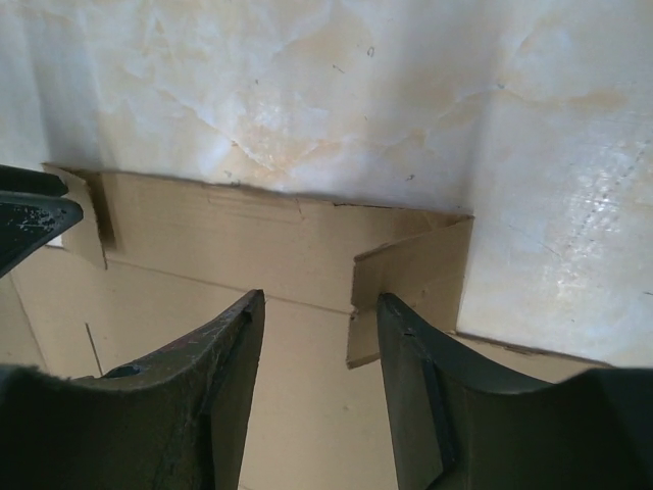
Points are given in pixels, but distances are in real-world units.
1. Quick check: how far is the spot at pixel (254, 23) from the spot at pixel (569, 234)?
about 152 millimeters
2. Quick check: how far is the spot at pixel (365, 346) from the spot at pixel (264, 114)?
about 109 millimeters
3. Quick check: how far is the spot at pixel (35, 77) from the spot at pixel (3, 343)?
about 262 millimeters
4. Depth to the spot at pixel (35, 77), please.
about 219 millimeters
5. Give me the range from the camera to the spot at pixel (569, 234).
about 152 millimeters
